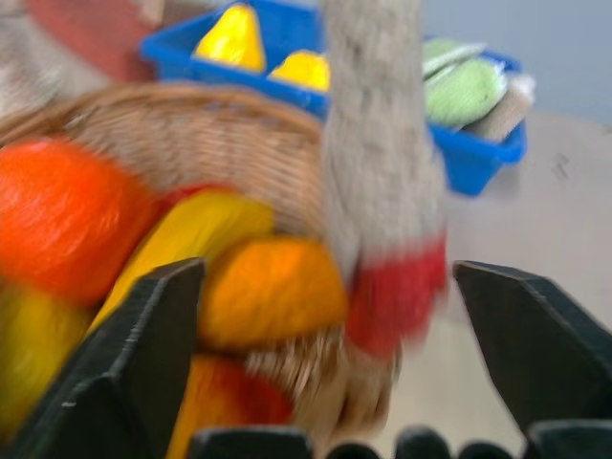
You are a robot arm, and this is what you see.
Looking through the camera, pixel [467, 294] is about 9.9 cm away.
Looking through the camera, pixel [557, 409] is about 6.6 cm away.
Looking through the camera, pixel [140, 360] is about 6.2 cm away.
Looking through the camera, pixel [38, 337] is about 14.4 cm away.
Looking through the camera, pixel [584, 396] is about 6.1 cm away.
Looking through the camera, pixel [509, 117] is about 30.8 cm away.
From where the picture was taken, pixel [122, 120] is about 21.4 cm away.
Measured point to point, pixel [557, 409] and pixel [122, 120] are 22.9 cm apart.
